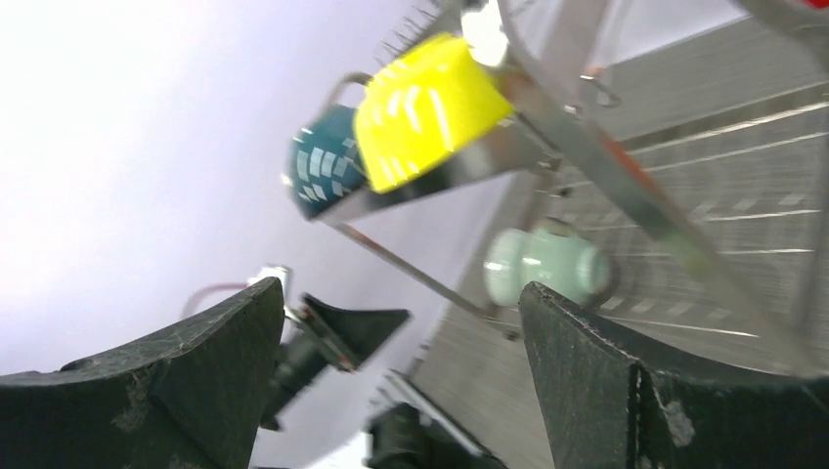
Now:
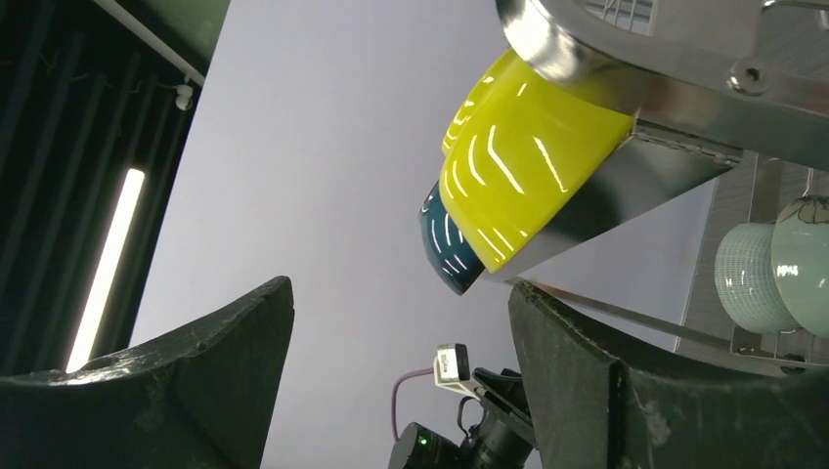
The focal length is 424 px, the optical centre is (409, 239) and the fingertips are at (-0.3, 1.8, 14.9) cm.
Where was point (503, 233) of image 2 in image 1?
[401, 163]
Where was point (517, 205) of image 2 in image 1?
[416, 147]
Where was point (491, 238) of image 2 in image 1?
[388, 165]
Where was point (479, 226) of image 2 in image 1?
[382, 153]
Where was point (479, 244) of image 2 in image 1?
[375, 168]
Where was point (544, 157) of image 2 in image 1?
[441, 121]
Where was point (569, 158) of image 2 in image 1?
[459, 126]
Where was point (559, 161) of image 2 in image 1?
[452, 126]
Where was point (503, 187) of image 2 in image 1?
[410, 131]
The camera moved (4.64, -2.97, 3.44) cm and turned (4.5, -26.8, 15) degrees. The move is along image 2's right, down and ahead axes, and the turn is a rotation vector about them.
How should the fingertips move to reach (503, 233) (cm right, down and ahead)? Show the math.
In image 1: (401, 163)
Lens distortion: small
Corrected for the turn = (401, 163) rotated by (-4.5, 26.8, -15) degrees = (592, 169)
Disparity in x = 592 − 503 = 89 px
Pixels from centre = 592 − 409 = 183 px
Depth = (focal length × move right − pixels from centre × move ahead) / disparity = (424 × 4.64 − 183 × 3.44) / 89 = (1967.36 − 629.52) / 89 = 1337.84 / 89 = 15.0 cm
Right of the camera = (x − centre x) × depth / focal length = (503 − 409) × 15.0 / 424 = 3.3 cm
Down from the camera = (y − centre y) × depth / focal length = (233 − 239) × 15.0 / 424 = -0.2 cm
Offset = (right, down, depth) − fingertips = (3.3, -0.2, 15.0) − (-0.3, 1.8, 14.9) = (3.6, -2.0, 0.1) cm
Between the fingers? no
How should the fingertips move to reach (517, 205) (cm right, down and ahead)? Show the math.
In image 1: (416, 147)
Lens distortion: small
Corrected for the turn = (416, 147) rotated by (-4.5, 26.8, -15) degrees = (604, 147)
Disparity in x = 604 − 517 = 87 px
Pixels from centre = 604 − 409 = 195 px
Depth = (focal length × move right − pixels from centre × move ahead) / disparity = (424 × 4.64 − 195 × 3.44) / 87 = (1967.36 − 670.8) / 87 = 1296.56 / 87 = 14.9 cm
Right of the camera = (x − centre x) × depth / focal length = (517 − 409) × 14.9 / 424 = 3.8 cm
Down from the camera = (y − centre y) × depth / focal length = (205 − 239) × 14.9 / 424 = -1.2 cm
Offset = (right, down, depth) − fingertips = (3.8, -1.2, 14.9) − (-0.3, 1.8, 14.9) = (4.1, -3.0, 0.0) cm
Between the fingers? no
